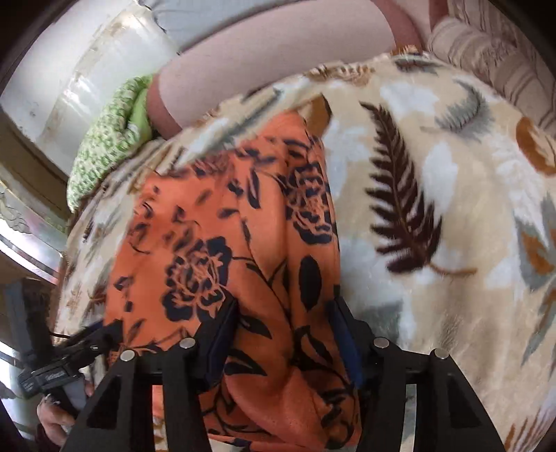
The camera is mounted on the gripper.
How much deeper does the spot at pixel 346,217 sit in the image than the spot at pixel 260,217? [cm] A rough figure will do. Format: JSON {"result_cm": 4}
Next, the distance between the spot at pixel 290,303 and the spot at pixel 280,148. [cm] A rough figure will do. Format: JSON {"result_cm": 11}
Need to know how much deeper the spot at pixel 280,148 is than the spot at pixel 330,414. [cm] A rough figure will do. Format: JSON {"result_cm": 7}
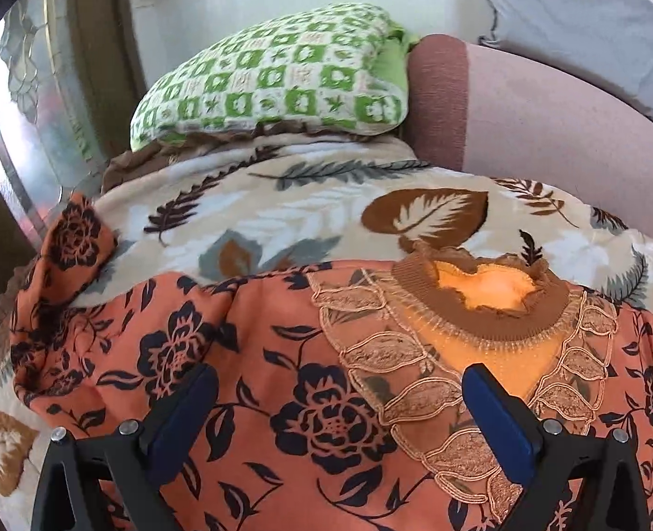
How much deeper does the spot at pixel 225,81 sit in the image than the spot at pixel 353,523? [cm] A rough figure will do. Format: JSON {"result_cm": 25}
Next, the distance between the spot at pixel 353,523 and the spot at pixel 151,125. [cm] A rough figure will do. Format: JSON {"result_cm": 58}
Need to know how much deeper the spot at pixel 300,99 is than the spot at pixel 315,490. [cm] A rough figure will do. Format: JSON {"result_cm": 21}
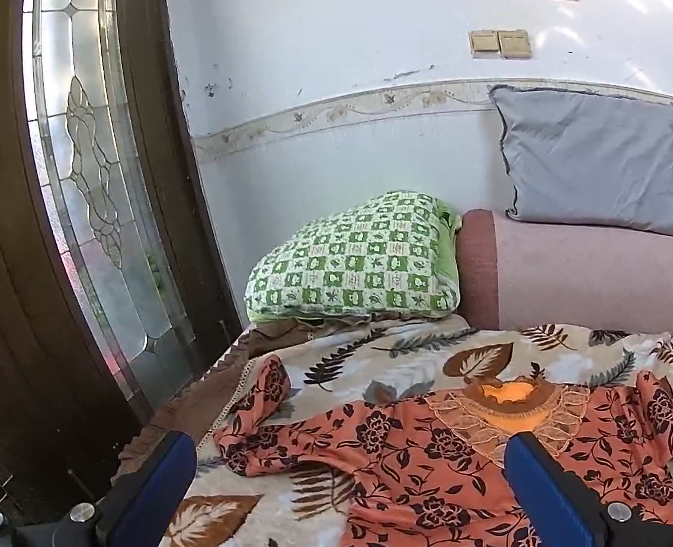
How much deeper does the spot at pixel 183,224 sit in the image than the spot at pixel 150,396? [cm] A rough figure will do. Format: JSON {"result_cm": 17}
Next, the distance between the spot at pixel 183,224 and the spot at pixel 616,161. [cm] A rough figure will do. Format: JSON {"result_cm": 130}
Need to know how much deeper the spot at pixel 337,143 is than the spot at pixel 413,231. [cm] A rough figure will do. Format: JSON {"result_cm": 26}
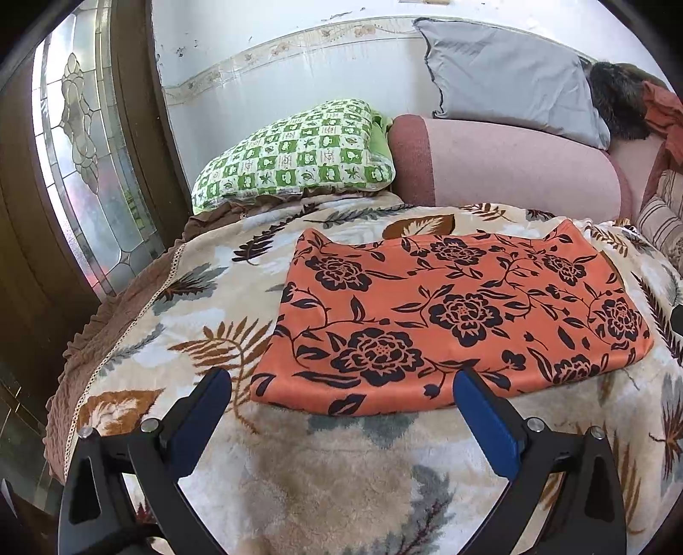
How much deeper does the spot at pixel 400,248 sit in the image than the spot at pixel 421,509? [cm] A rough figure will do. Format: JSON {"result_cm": 24}
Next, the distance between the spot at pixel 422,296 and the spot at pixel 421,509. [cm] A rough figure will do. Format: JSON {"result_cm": 20}
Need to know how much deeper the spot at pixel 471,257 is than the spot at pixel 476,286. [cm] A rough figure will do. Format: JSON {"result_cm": 5}
